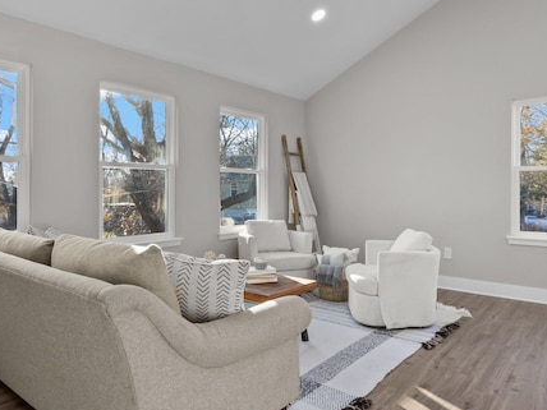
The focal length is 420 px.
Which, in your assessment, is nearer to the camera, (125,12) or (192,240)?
(125,12)

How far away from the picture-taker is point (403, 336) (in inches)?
138

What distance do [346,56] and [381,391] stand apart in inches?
170

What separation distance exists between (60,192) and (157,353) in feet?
8.06

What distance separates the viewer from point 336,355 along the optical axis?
10.1 feet

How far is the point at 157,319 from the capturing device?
150 cm

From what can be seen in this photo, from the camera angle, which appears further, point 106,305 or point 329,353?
point 329,353

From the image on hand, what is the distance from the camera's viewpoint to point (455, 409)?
2.40 m

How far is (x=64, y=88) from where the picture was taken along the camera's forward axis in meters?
3.47

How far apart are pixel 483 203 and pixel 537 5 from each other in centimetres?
217

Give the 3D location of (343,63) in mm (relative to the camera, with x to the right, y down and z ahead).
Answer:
(928, -1916, 5710)

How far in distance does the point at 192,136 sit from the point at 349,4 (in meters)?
2.24

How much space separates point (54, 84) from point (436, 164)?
13.9ft

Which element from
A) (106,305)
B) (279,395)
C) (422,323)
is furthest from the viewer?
(422,323)

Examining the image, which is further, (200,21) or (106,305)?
(200,21)

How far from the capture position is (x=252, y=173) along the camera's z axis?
18.3ft

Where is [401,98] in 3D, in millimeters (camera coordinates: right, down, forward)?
(1628, -1361, 5474)

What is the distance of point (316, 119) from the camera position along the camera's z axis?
6261mm

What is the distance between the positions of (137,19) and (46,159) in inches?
57.3

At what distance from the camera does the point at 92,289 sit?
1480 mm

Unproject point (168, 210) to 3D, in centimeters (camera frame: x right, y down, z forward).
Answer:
(-113, 5, 447)

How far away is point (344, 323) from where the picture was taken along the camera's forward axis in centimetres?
378

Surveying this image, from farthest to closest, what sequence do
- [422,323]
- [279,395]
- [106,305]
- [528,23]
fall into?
[528,23] > [422,323] > [279,395] > [106,305]
